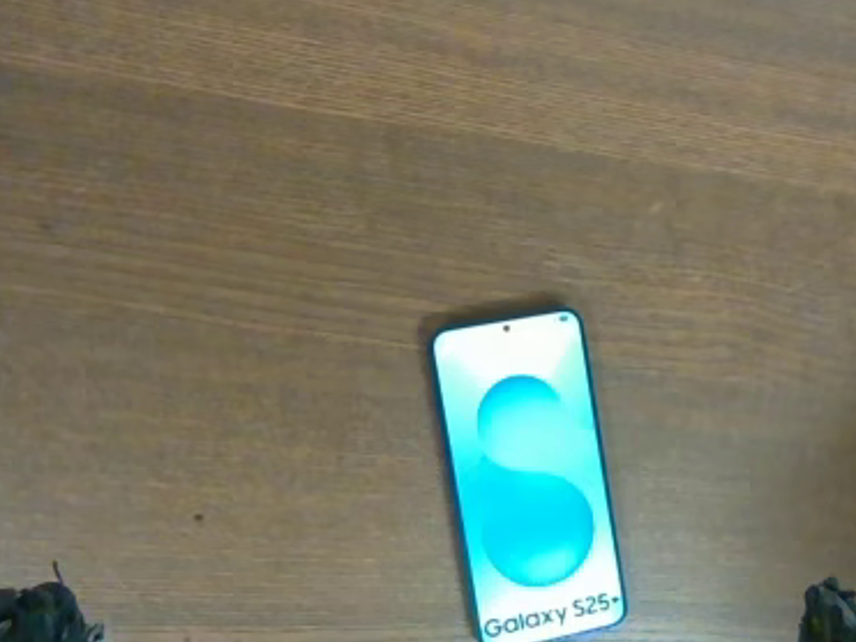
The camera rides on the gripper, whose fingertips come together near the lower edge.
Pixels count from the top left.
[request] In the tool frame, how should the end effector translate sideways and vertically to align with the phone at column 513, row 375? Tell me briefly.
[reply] It's 2.7 cm right and 8.9 cm down.
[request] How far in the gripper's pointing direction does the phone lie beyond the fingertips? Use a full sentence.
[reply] The gripper's remaining advance to be level with the phone is 25.0 cm.
